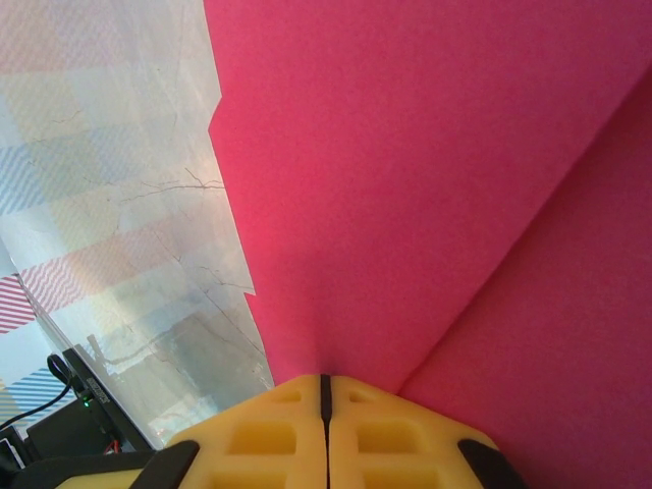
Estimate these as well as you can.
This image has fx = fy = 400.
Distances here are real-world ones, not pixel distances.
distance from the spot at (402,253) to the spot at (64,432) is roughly 433 millimetres
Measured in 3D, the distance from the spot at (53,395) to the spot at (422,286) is 768 millimetres.
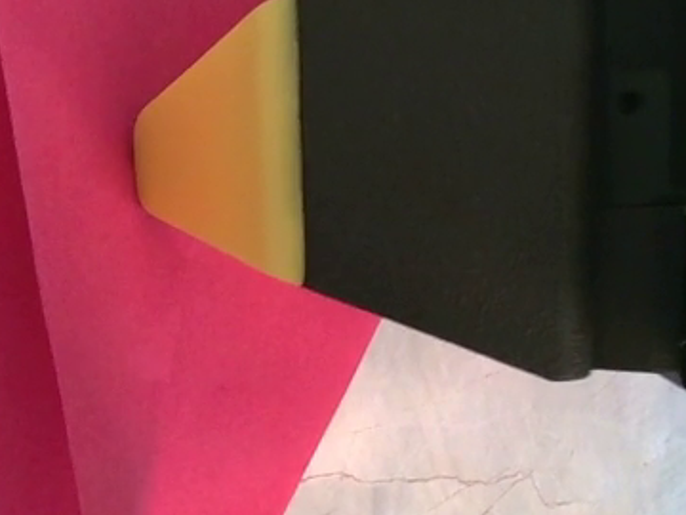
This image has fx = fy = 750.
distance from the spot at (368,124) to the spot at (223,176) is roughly 21 millimetres
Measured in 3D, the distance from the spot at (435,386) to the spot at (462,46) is 108 millimetres.
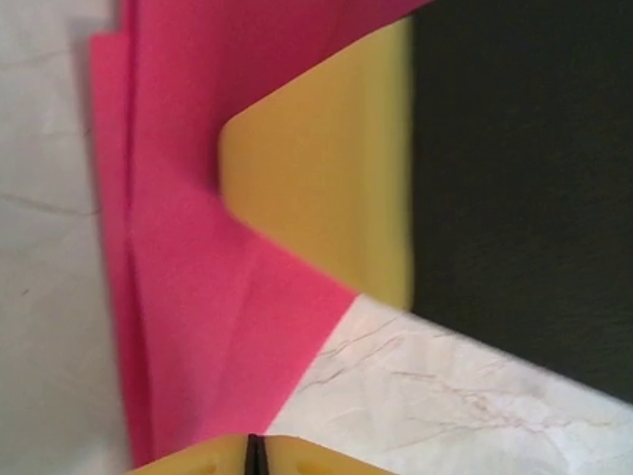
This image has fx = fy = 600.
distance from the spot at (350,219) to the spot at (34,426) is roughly 58 millimetres
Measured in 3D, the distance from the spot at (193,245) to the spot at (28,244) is 27 millimetres.
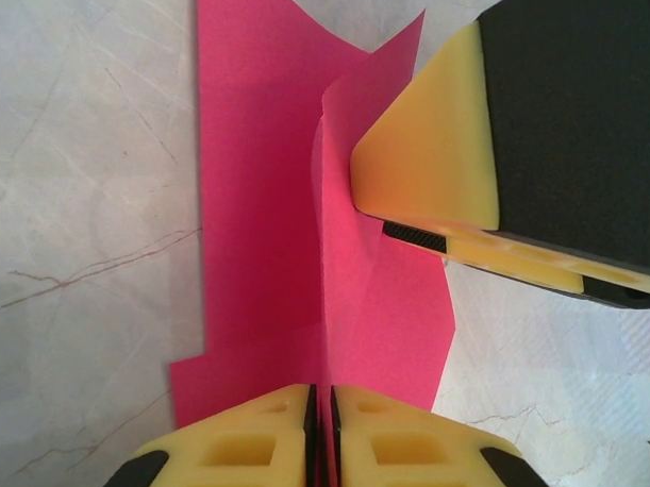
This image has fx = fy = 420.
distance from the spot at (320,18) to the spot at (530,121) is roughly 95 millimetres
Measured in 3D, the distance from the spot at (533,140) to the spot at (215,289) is 68 millimetres.
